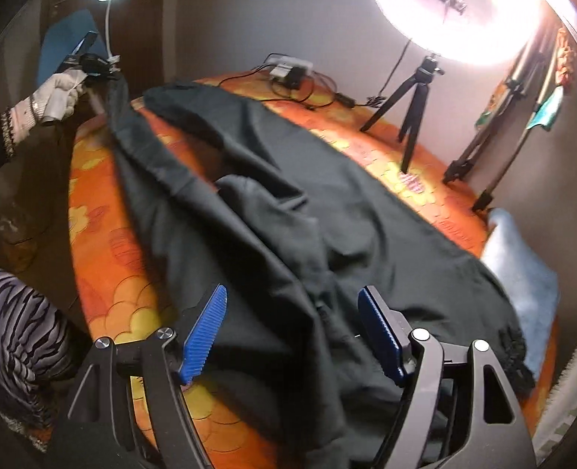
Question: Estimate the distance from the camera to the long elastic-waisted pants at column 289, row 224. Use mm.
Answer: about 177 mm

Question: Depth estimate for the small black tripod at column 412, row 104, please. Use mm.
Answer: about 307 mm

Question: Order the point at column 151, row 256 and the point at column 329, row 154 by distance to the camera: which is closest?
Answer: the point at column 151, row 256

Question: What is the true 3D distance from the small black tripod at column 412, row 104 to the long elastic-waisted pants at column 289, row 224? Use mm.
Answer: about 328 mm

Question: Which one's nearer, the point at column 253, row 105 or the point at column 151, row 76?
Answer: the point at column 253, row 105

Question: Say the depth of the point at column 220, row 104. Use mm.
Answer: about 381 mm

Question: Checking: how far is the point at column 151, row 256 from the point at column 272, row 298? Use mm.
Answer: about 131 mm

